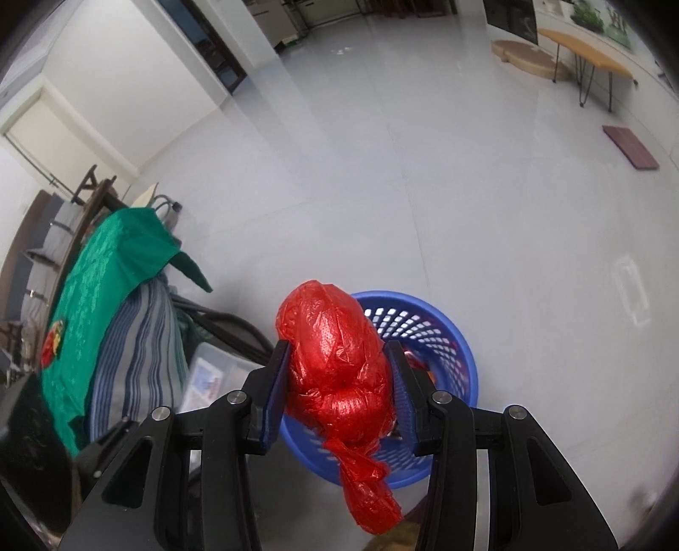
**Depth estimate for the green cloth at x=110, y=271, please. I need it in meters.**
0.23 meters.

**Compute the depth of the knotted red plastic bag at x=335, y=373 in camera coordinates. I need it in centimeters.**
10 centimeters.

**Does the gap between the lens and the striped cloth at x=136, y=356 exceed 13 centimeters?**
Yes.

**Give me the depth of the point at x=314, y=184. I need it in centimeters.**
87 centimeters.

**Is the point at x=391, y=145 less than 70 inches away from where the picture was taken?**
Yes.

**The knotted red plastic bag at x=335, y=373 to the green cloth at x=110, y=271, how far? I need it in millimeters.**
305 millimeters.

